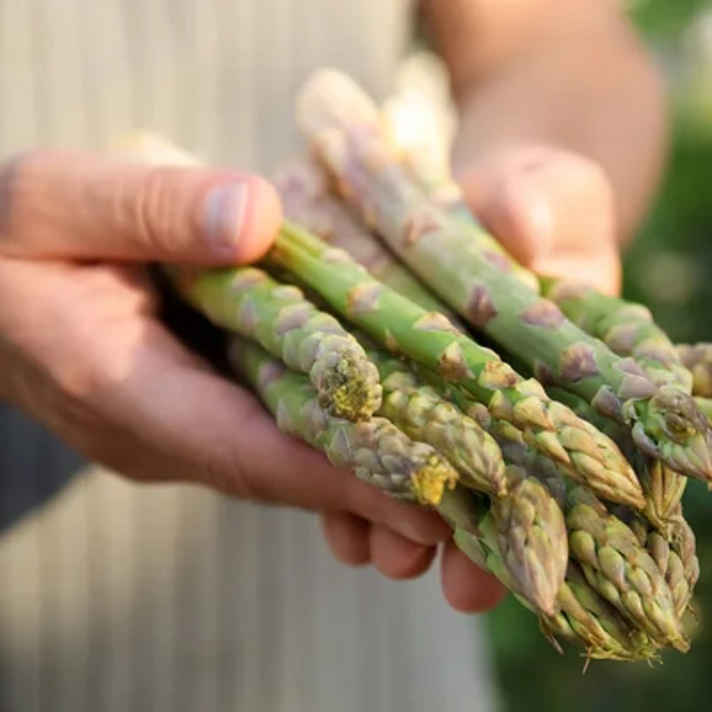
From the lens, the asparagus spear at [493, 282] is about 21 inches away.
